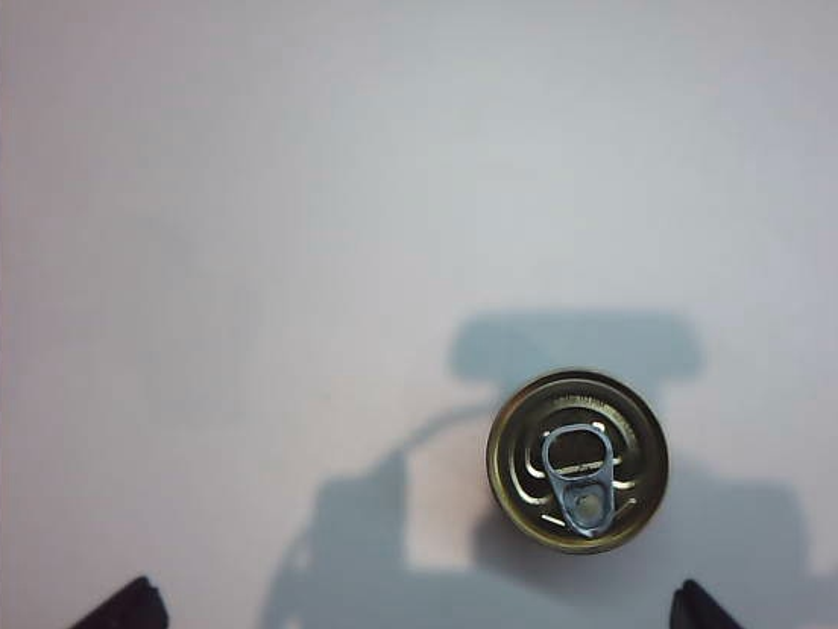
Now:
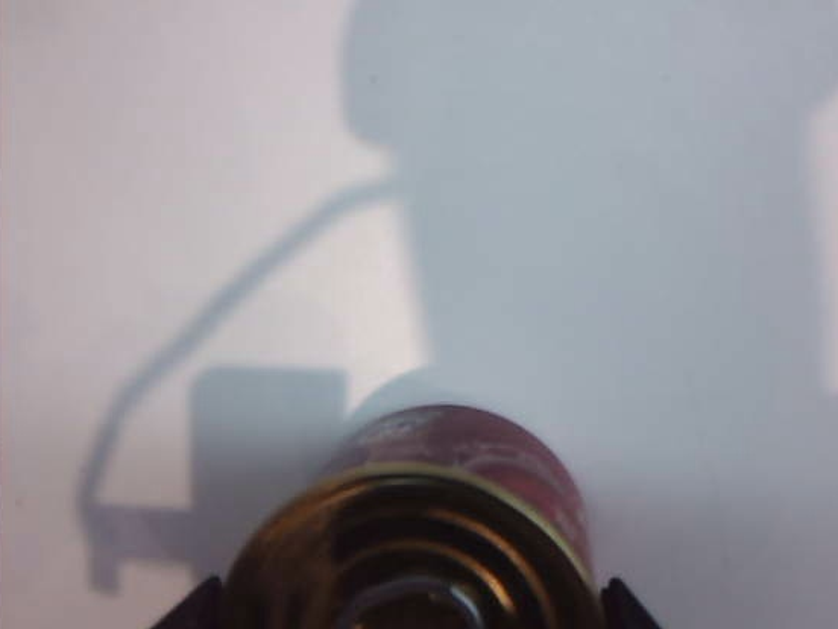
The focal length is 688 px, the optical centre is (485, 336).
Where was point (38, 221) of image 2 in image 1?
[389, 254]
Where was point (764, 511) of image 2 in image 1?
[724, 486]
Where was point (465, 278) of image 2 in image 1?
[595, 332]
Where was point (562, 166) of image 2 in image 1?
[653, 291]
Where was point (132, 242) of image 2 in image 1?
[433, 275]
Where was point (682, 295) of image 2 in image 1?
[700, 364]
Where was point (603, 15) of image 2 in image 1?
[684, 232]
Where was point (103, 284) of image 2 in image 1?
[411, 292]
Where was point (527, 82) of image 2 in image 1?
[644, 251]
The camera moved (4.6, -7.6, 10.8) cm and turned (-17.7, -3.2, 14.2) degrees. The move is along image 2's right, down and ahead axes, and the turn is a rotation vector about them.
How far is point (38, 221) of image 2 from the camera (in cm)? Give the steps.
Match in image 1: (389, 254)
Lens distortion: small
Without the rotation = (389, 254) rotated by (17.7, 3.2, -14.2) degrees = (375, 51)
Parallax in x = 375 - 38 = 337 px
Pixels from centre = 375 - 485 = -110 px
Depth = (focal length * move right - pixels from centre * move ahead) / parallax = (688 * 4.6 - (-110) * 10.8) / 337 = (3164.8 - (-1188)) / 337 = 4352.8 / 337 = 12.9 cm
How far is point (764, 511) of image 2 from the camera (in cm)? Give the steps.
Match in image 1: (724, 486)
Lens distortion: small
Without the rotation = (724, 486) rotated by (17.7, 3.2, -14.2) degrees = (770, 205)
Parallax in y = 205 - 511 = -306 px
Pixels from centre = 205 - 336 = -131 px
Depth = (focal length * move down - pixels from centre * move ahead) / parallax = (688 * (-7.6) - (-131) * 10.8) / (-306) = (-5228.8 - (-1414.8)) / (-306) = -3814 / (-306) = 12.5 cm
